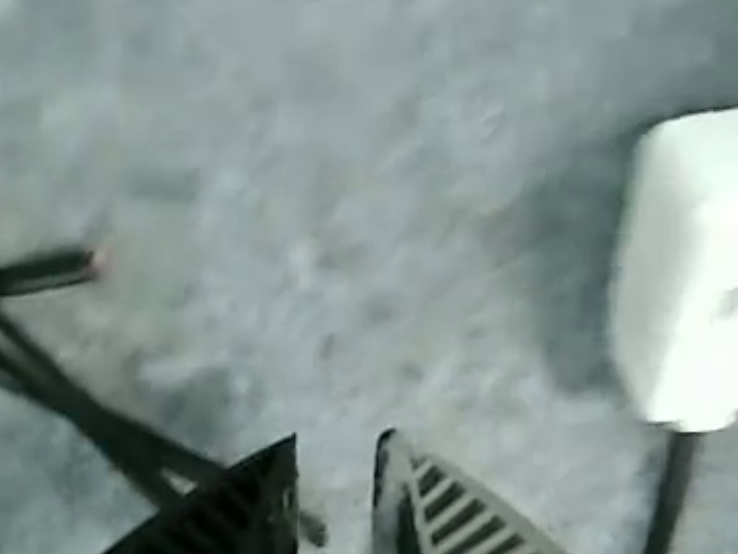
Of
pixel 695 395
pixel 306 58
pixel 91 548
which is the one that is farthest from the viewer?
pixel 91 548

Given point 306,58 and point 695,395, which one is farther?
point 695,395

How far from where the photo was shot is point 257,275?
140mm

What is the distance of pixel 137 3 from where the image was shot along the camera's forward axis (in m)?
0.116

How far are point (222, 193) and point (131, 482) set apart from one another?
52 millimetres

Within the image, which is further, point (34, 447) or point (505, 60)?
point (34, 447)

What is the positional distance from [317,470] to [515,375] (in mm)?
39

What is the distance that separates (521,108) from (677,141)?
21 millimetres

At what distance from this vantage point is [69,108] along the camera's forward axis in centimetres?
12.1

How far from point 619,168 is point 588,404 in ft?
0.153

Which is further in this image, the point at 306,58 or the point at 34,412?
the point at 34,412

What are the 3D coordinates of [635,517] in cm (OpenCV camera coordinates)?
(5.3, 4.8, 18.6)

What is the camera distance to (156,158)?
0.127m

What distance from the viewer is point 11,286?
0.132 m

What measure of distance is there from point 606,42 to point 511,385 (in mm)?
60

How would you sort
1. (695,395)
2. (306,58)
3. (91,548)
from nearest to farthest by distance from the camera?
(306,58)
(695,395)
(91,548)

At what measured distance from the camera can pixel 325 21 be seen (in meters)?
0.121

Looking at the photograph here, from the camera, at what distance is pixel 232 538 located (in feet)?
0.348

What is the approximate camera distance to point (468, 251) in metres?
0.145

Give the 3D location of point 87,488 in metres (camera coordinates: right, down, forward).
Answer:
(-0.048, 0.036, 0.157)

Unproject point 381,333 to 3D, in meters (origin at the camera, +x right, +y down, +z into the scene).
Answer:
(0.002, 0.009, 0.150)

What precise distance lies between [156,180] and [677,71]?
0.074 m

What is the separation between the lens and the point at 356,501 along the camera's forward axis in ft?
0.559
